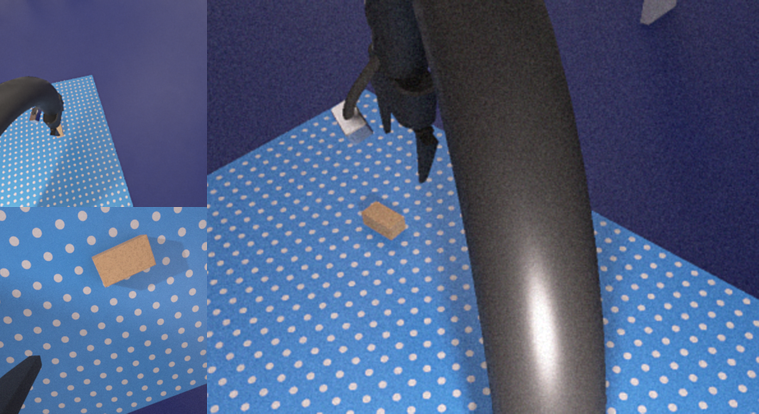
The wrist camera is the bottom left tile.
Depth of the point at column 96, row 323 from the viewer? roughly 24.3 cm
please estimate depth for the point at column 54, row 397 roughly 27.9 cm
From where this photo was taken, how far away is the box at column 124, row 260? roughly 19.1 cm
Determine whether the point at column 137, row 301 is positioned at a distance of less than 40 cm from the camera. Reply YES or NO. YES
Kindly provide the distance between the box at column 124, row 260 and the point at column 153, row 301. roughly 7.6 cm
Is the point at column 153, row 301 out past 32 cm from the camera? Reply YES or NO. NO
